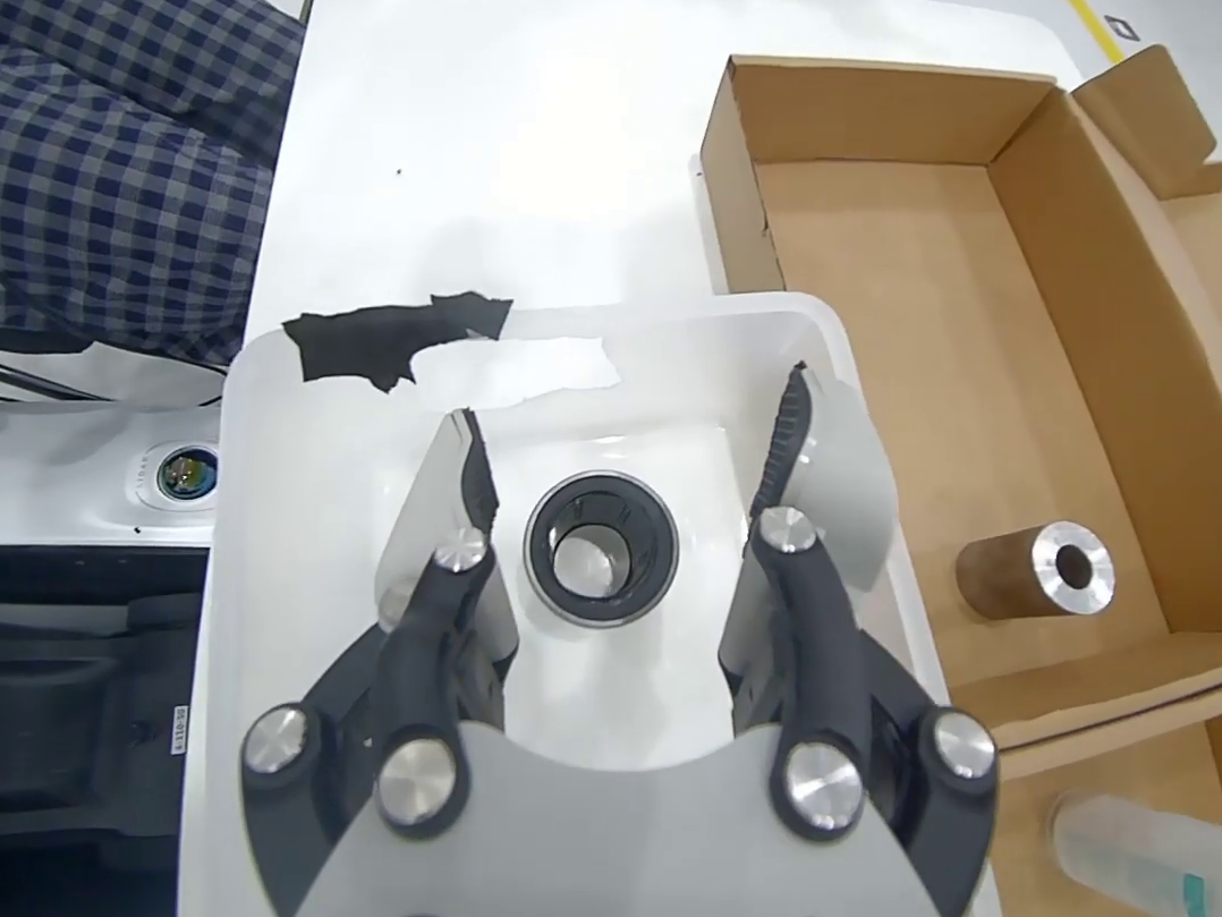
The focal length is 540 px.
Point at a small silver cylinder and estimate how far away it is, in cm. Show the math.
Position in the image: (1058, 567)
Edges: (1032, 528), (1038, 616)
Apparent size = sqrt((1038 - 1032)^2 + (616 - 528)^2) = 88 px
Physical size: about 3.6 cm
Distance from the camera = focal length * physical size / apparent size = 540 * 3.6 / 88 = 22.1 cm
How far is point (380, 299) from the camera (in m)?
0.27
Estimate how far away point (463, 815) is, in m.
0.06
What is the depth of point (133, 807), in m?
0.43
